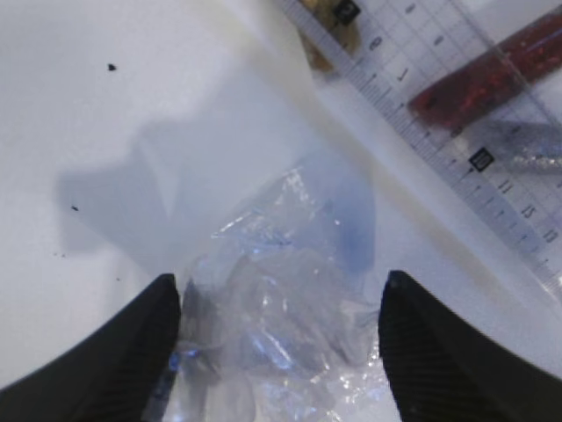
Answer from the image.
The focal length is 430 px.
- How do I reposition the tool tip sideways and up or down so it's aimed at the red glitter glue tube located at <493, 70>? [cm] Answer in JSON. Count right and up as positive.
- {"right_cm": 5, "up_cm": 6}
- How far should I advance the hand so its fingertips are level with the red glitter glue tube located at <493, 70>? [cm] Answer in JSON.
- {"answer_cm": 1}
